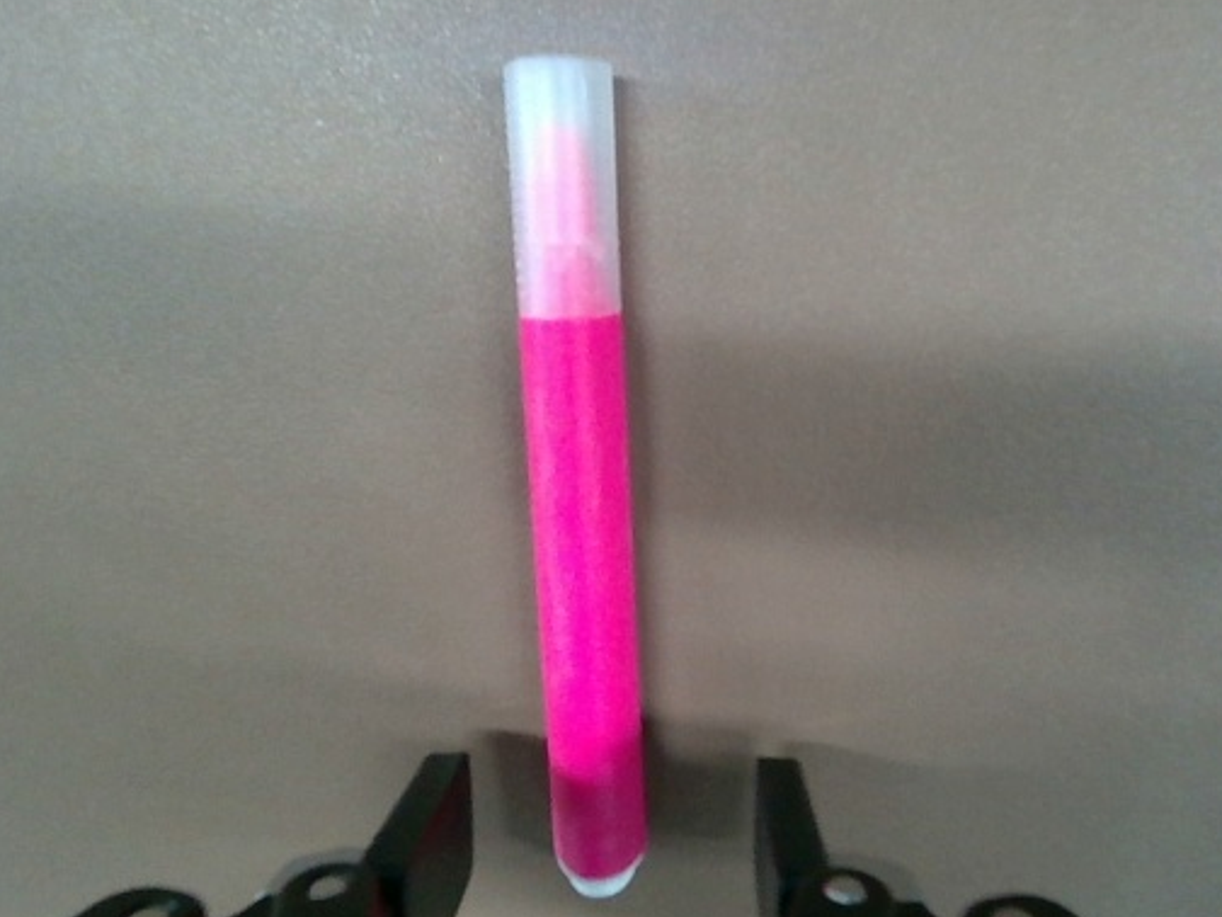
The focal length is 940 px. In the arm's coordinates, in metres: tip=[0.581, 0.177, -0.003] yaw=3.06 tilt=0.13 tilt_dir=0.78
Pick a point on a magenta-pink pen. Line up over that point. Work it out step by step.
Magenta-pink pen: pixel (558, 95)
Where the gripper would land: (618, 811)
Error right in the picture ≈ -0.003 m
Error up in the picture ≈ 0.116 m
Picture right, in the arm's axes = (cos(yaw), sin(yaw)) = (cos(3.06), sin(3.06)) = (-0.997, 0.082)
Picture up, in the arm's axes = (-sin(yaw), cos(yaw)) = (-0.082, -0.997)
Move = error right × picture right + error up × picture up = -0.003 × (-0.997, 0.082) + 0.116 × (-0.082, -0.997) = (-0.007, -0.116) m
Target = tip + move = (0.581, 0.177) + (-0.007, -0.116) = (0.574, 0.061) m
Length of the move = √((-0.007)² + (-0.116)²) = 0.116 m
Lined up already (within 0.02 m)? 0.116 ≥ 0.02, so no
